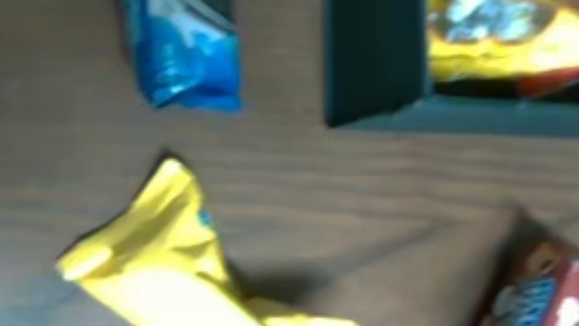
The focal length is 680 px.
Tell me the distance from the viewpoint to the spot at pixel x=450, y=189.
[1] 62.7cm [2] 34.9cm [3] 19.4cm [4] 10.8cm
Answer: [2]
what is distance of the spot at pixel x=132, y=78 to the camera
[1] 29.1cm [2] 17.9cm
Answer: [1]
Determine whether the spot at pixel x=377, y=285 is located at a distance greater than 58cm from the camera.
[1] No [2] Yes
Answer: [1]
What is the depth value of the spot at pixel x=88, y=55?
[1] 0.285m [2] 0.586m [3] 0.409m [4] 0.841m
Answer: [1]
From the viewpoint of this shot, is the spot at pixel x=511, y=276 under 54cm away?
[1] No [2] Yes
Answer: [2]
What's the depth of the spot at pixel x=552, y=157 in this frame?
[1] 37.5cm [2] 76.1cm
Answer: [1]
